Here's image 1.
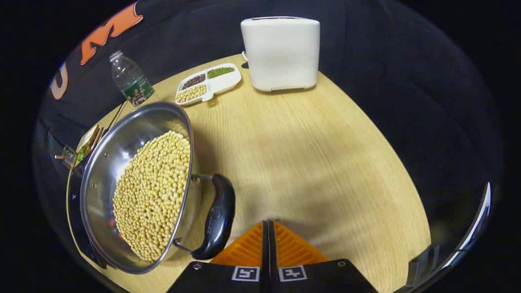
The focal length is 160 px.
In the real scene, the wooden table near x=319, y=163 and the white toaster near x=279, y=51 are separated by 7.1 inches, point to point.
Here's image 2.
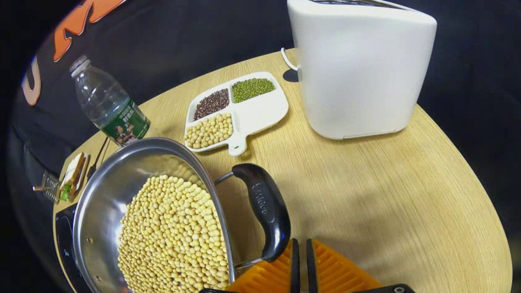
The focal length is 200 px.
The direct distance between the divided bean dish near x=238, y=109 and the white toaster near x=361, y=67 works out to 6.5 inches.
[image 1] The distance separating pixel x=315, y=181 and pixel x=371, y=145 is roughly 3.9 inches.
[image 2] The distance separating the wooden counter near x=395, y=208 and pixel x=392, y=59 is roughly 5.4 inches.
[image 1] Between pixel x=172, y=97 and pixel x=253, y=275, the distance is 15.4 inches.
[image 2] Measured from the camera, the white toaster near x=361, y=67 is 4.9 inches away.
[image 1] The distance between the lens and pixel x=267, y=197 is 6.2 inches.
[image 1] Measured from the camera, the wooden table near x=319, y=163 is 6.8 inches away.
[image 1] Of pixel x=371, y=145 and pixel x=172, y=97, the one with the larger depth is pixel x=172, y=97.
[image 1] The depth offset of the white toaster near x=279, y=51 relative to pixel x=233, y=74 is -4.3 inches.
